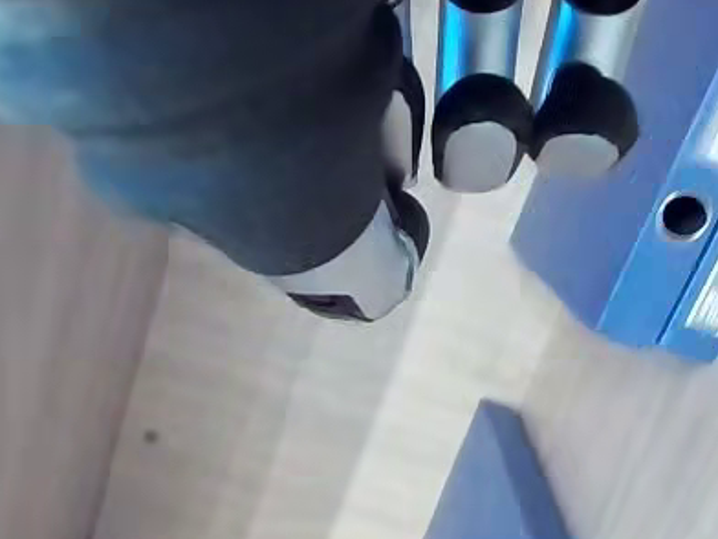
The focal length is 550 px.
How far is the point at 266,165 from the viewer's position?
68 mm

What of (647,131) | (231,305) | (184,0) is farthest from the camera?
(231,305)

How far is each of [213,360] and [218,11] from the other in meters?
0.43

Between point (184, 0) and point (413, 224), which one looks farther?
point (413, 224)

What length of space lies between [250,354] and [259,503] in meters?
0.14

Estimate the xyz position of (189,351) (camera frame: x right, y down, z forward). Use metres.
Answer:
(-0.135, 0.064, 0.457)

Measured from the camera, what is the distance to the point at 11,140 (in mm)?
239

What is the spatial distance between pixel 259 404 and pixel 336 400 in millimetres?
63

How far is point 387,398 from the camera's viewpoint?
46.7cm

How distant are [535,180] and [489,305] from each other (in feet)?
0.35

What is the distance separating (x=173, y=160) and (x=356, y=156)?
24 mm

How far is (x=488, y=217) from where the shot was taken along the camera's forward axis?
0.42 metres

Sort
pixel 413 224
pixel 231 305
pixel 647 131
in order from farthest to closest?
pixel 231 305 > pixel 647 131 > pixel 413 224

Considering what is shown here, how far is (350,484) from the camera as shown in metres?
0.49

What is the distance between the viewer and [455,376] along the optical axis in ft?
1.52

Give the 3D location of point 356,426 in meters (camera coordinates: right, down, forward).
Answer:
(-0.002, 0.130, 0.473)

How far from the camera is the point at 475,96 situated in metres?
0.11

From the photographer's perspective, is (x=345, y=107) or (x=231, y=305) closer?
(x=345, y=107)

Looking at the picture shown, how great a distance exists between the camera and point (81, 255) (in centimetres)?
32.3

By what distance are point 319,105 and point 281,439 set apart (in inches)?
17.59

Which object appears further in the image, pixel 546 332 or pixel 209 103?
pixel 546 332

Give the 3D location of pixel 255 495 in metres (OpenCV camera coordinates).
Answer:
(-0.088, 0.192, 0.491)

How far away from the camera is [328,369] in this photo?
459 mm
